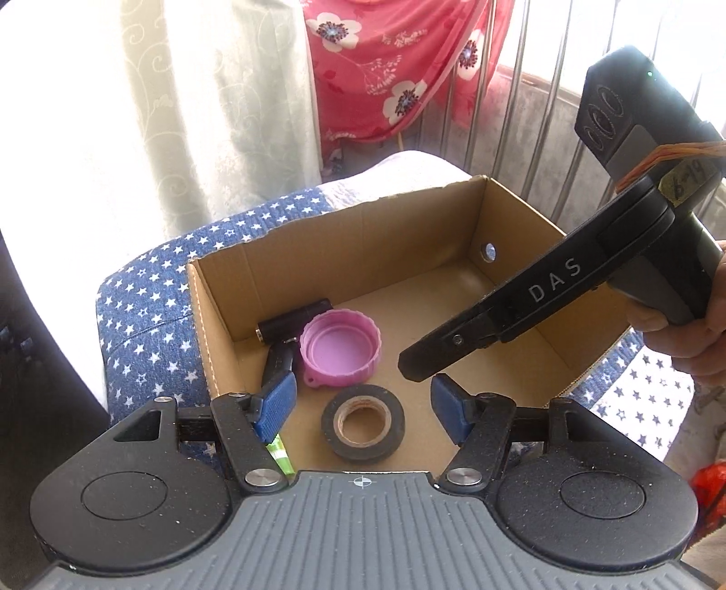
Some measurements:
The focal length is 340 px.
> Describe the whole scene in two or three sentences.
An open cardboard box sits on star-patterned fabric, holding a pink round plastic item, a roll of dark tape and a few other small objects. A black gripper with blue-tipped jaws is in the foreground, and a hand at the right holds another black device marked "DAS" over the box. Behind them are a pale curtain, a red flowered cloth and metal bars.
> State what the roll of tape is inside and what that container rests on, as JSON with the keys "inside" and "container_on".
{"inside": "open cardboard box", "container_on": "star-patterned fabric"}
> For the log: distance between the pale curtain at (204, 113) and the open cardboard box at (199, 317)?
The distance is about 0.805 metres.
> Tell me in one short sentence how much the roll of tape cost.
I can't tell the tape's price from the photo.
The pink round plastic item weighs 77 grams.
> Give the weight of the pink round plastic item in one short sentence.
The pink round plastic item weighs 77 grams.
